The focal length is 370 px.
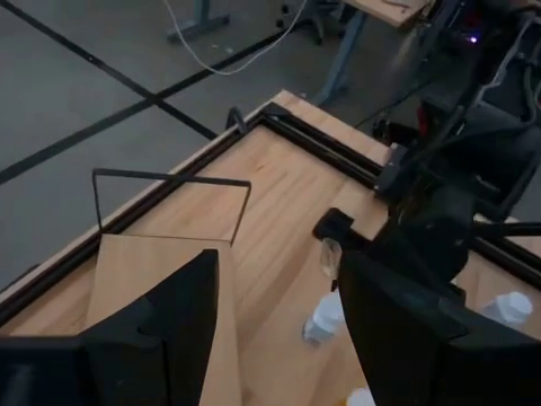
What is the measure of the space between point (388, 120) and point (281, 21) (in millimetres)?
1575

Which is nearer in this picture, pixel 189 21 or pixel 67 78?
pixel 67 78

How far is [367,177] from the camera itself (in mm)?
842

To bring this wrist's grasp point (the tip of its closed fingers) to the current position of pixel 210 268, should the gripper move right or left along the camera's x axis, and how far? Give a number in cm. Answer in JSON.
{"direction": "left", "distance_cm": 1.9}

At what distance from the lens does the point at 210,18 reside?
3127mm

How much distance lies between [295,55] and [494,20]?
9.325 feet

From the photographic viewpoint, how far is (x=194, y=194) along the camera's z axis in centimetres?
69.1

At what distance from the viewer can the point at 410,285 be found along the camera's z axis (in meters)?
0.083

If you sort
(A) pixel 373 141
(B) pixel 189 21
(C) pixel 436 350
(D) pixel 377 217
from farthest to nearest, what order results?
(B) pixel 189 21
(A) pixel 373 141
(D) pixel 377 217
(C) pixel 436 350

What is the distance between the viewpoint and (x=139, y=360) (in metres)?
0.046

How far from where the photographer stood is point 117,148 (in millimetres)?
1887

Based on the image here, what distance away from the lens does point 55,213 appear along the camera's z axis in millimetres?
1541

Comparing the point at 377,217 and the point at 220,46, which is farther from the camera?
the point at 220,46

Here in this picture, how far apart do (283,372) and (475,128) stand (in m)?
0.397

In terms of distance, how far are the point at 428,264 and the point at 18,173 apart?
1862 millimetres

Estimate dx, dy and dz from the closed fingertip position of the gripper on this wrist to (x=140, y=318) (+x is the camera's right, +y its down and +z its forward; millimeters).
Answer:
(-27, 0, -47)

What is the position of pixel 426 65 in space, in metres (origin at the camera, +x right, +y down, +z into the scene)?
(1.014, -0.893, 2.433)

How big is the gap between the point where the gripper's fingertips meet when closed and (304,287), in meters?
0.528

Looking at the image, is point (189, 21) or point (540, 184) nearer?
point (540, 184)

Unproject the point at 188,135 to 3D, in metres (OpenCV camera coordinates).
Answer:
(-0.475, -0.388, 2.093)

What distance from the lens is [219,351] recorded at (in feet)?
1.542

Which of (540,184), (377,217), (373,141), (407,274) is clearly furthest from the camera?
(540,184)

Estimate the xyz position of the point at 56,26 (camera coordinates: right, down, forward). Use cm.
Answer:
(-150.9, -124.7, 248.5)

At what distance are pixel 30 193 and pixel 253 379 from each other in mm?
1532

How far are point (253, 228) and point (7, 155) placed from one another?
1605mm

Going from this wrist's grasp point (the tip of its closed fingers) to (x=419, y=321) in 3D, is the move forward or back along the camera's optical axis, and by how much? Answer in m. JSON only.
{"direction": "back", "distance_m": 0.043}

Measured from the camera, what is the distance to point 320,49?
130.03 inches
